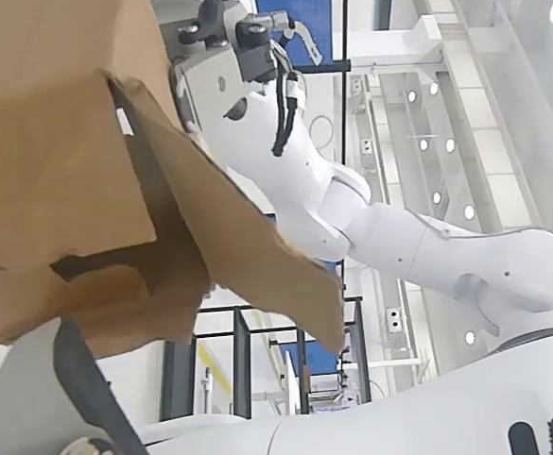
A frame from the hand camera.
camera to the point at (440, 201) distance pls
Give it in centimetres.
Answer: Depth: 643.5 centimetres.
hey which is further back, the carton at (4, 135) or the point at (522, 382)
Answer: I think the point at (522, 382).
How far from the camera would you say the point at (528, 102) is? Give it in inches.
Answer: Somewhere near 207.9 inches.
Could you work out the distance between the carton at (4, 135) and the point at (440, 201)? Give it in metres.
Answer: Looks like 6.768 metres.
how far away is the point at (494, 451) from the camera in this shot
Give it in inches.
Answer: It's roughly 14.1 inches from the lens.
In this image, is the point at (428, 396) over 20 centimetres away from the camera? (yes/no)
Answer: Yes.
